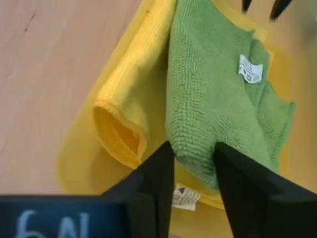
1. What's the depth of the folded yellow towel at column 127, row 99 in this frame?
4.3 in.
2. What is the direct line distance between the folded yellow towel at column 127, row 99 and the surface at column 254, row 223?
3.0 in.
3. Find the distance between the surface at column 220, row 143 and the camera.
3.9 in.
4. What is the distance between the camera and the surface at column 250, row 225?
2.5 in.
5. What distance separates the surface at column 197, row 223 from the camera?
6.1 in.
6. Camera distance of the surface at column 128, row 109?
4.3 in.
7. How far is the surface at column 128, row 109 away from the surface at column 213, row 208?
4.2 in.
8. Is the surface at column 213, row 208 more remote from the camera than the surface at column 254, row 223?
Yes.
